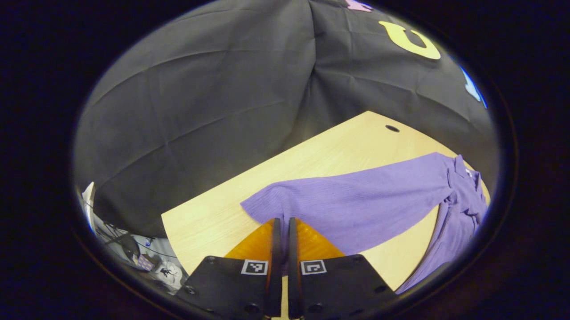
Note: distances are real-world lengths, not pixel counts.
the point at 330,105 / the point at 251,165 distance ... 68.2 centimeters.
the point at 175,187 z-depth ... 56.3 centimeters.
depth reading for the point at 251,165 ... 85.9 centimeters.
